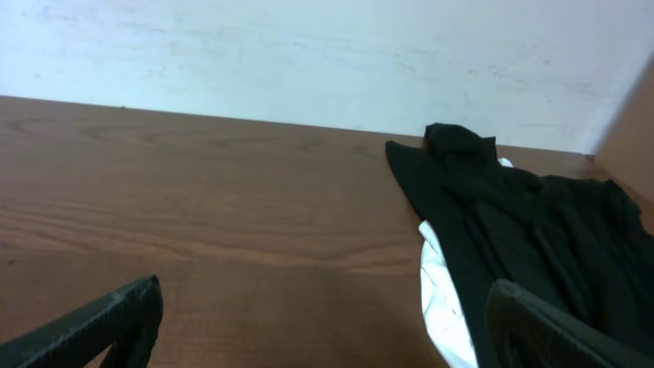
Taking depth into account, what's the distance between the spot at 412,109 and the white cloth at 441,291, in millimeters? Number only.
372
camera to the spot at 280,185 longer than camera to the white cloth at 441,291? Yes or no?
yes
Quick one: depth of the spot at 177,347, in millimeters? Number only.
245
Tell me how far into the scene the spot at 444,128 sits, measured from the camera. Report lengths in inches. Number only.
22.7
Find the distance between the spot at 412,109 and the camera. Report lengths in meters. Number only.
0.594
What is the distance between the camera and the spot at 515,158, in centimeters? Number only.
60.1
